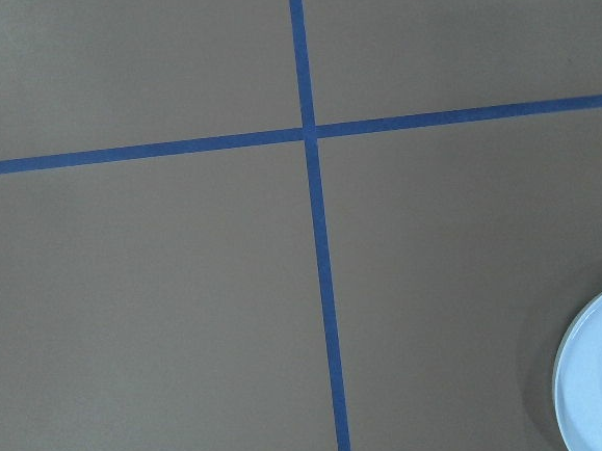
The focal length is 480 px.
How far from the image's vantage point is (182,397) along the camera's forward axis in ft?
1.242

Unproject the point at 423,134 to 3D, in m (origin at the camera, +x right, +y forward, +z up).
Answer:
(0.095, 0.376, 0.071)

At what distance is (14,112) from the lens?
1.214 feet

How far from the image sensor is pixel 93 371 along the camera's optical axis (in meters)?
0.377

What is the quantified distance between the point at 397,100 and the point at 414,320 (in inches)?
6.77

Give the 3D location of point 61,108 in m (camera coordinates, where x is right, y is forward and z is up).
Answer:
(-0.185, 0.371, 0.091)

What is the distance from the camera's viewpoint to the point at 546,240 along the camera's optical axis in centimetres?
37.9

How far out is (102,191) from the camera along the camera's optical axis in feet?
1.224

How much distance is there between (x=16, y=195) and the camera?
37.2 cm

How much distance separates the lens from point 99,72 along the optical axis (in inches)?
14.58

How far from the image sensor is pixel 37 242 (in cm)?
37.3

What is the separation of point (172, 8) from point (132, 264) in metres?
0.200

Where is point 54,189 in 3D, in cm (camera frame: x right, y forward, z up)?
(-19.2, 37.2, 2.8)

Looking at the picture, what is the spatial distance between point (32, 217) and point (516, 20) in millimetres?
405

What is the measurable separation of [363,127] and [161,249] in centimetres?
18.4

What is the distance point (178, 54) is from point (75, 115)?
0.093 metres

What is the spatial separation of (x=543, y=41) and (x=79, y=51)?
358mm

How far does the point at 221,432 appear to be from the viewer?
380 millimetres
